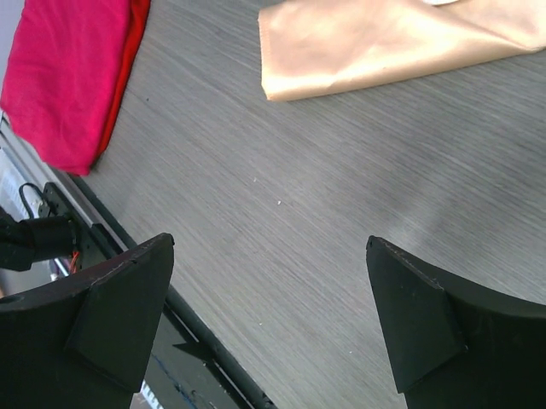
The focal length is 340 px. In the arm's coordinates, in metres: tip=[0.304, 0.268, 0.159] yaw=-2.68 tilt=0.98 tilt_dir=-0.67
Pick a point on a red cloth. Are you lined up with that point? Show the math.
Red cloth: pixel (74, 47)
Spot straight below the gripper: (364, 223)
Error right in the image ≈ -0.369 m
Error up in the image ≈ 0.213 m
Image right, in the arm's axes = (cos(yaw), sin(yaw)) = (cos(-2.68), sin(-2.68)) = (-0.895, -0.445)
Image up, in the arm's axes = (-sin(yaw), cos(yaw)) = (0.445, -0.895)
Move = error right * image right + error up * image up = -0.369 * (-0.895, -0.445) + 0.213 * (0.445, -0.895) = (0.425, -0.026) m
Goal = tip + move = (0.304, 0.268) + (0.425, -0.026) = (0.729, 0.242) m
Length of the move = sqrt(0.425^2 + (-0.026)^2) = 0.426 m
Lined up (within 0.02 m)? 0.426 >= 0.02, so no
